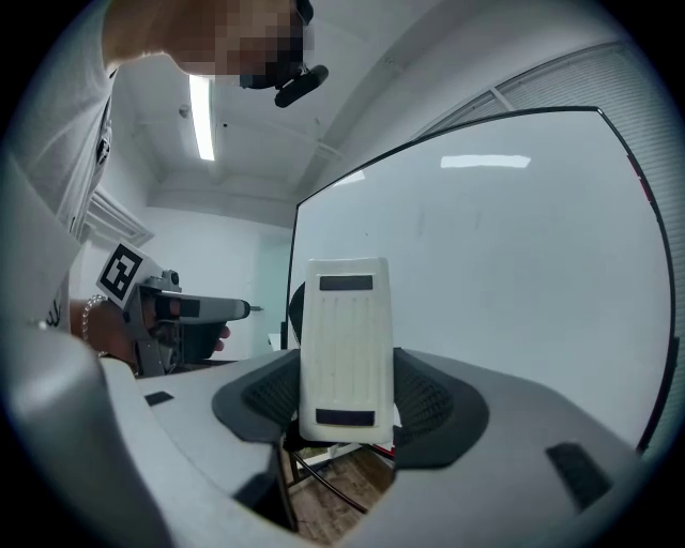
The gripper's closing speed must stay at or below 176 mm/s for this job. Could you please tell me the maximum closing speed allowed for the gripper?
176 mm/s
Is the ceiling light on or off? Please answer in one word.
On
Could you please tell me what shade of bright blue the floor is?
The floor is brown, not blue.
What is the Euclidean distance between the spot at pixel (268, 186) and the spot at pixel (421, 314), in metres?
3.22 m.
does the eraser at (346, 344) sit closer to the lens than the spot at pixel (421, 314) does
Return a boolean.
True
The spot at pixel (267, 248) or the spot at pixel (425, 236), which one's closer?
The spot at pixel (425, 236).
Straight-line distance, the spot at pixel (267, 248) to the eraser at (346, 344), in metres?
2.82 m.
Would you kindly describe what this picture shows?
A gripper holds a white rectangular object with two dark strips in front of a large whiteboard, while a person holds another device at the left.
